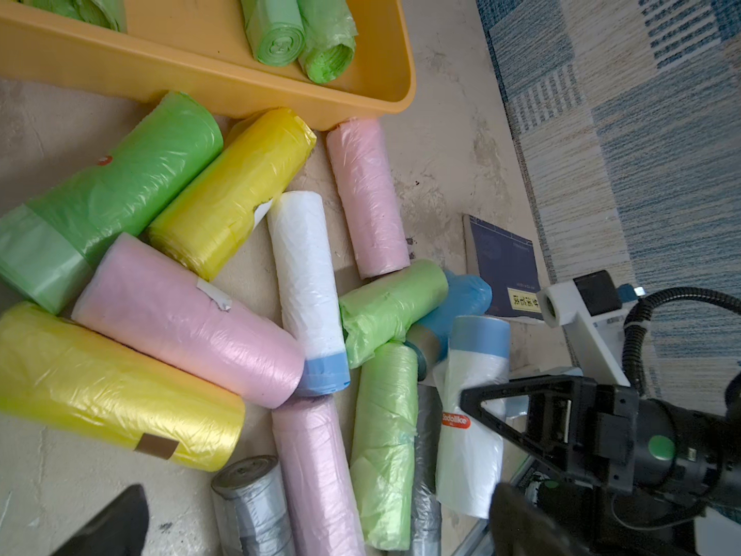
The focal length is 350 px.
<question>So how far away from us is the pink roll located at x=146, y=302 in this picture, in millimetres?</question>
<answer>about 181 millimetres</answer>
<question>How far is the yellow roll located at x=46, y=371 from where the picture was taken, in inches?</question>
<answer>about 6.1 inches</answer>
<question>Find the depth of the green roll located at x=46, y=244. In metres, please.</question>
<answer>about 0.167 metres</answer>
